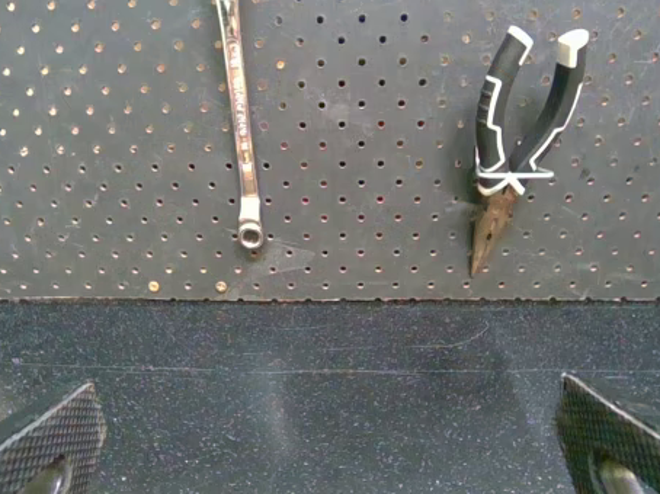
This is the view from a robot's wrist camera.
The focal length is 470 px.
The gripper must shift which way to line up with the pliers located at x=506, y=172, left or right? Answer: right
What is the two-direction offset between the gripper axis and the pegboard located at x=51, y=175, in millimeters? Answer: left 206 mm, down 38 mm
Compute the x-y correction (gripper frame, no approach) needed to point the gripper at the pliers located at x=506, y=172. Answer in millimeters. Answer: right 104 mm, down 22 mm
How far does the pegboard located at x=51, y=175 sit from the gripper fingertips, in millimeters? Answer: 315 mm
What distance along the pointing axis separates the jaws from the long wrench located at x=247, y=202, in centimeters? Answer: 23.0 cm
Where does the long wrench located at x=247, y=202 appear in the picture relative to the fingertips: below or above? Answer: above
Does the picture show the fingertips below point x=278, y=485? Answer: no
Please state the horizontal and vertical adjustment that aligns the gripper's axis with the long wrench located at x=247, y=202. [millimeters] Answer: left 64 mm, down 54 mm
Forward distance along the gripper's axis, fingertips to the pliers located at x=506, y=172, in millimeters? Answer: 216 mm
